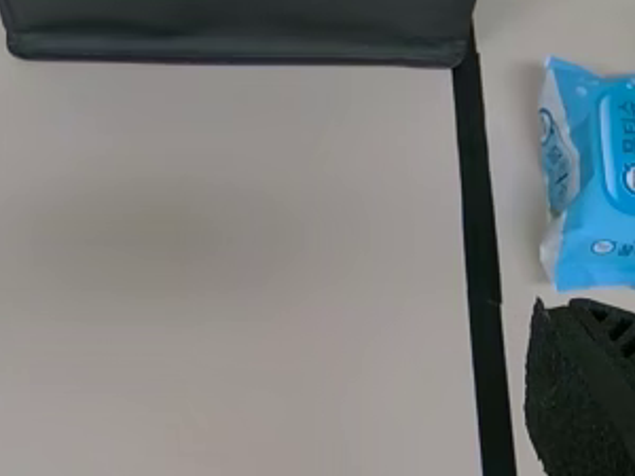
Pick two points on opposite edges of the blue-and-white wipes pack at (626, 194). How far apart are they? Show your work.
Physical size ~ 12.4 cm
Edges: (626, 75), (626, 286)
Apparent size = 286 - 75 = 211 px
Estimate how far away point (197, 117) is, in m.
0.525
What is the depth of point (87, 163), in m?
0.510
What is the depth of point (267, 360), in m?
0.457
